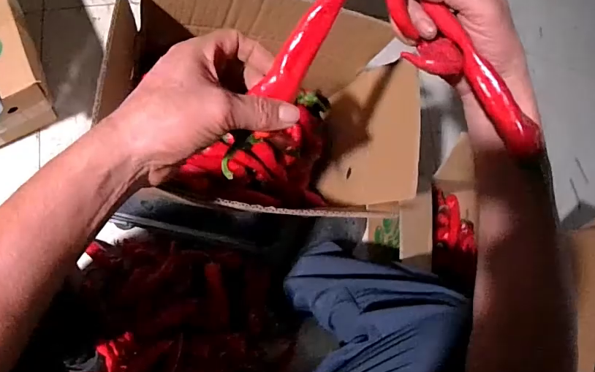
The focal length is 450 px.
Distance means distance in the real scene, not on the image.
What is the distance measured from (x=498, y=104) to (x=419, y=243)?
0.38 m

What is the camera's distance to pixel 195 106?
0.26m

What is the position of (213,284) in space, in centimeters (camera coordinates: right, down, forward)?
(-12.6, 15.1, 66.6)

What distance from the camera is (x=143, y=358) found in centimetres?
61.1

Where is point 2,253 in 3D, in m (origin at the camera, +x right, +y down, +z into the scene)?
(-0.161, 0.035, 0.206)

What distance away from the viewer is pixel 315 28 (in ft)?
0.98

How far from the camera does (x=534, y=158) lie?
10.84 inches

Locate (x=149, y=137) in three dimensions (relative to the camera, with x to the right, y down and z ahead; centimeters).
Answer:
(-8.5, -2.9, 25.1)

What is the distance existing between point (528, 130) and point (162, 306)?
1.856 ft

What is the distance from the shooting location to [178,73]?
266 mm

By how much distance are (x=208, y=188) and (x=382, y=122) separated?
233mm

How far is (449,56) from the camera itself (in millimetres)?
284

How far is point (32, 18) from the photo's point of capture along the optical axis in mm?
696

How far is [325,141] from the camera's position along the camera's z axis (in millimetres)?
638

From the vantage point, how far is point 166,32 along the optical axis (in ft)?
1.64
